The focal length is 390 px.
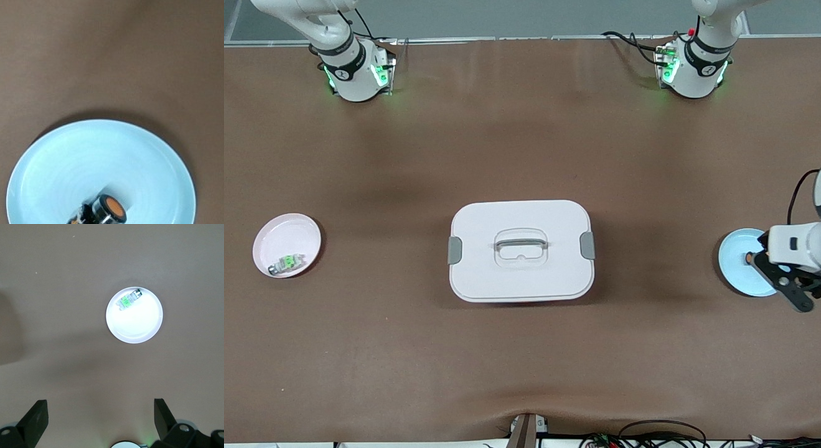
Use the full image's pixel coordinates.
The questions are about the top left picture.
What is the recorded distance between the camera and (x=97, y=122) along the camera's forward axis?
1.151ft

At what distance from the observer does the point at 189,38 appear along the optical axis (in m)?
0.35

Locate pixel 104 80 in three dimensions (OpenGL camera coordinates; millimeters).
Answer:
(-7, 28, -356)

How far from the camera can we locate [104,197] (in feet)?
1.23

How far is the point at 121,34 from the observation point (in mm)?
345

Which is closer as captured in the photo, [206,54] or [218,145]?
[206,54]

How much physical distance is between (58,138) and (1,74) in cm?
8.0

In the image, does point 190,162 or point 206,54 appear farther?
point 190,162

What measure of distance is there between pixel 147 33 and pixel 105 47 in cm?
3.8

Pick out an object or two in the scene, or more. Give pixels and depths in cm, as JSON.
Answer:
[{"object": "light blue plate", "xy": [59, 175], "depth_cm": 37.6}]

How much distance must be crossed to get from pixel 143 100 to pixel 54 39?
0.10m

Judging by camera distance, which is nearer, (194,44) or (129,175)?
(194,44)

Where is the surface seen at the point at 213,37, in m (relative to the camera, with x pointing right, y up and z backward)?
(0.088, 0.065, -0.347)

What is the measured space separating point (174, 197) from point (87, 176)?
0.09 m

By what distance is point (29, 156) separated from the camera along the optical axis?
0.36 metres

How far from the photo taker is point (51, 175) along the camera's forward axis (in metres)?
0.38

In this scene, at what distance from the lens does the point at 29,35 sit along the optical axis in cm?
34.3

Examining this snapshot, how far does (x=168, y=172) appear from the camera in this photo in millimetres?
374
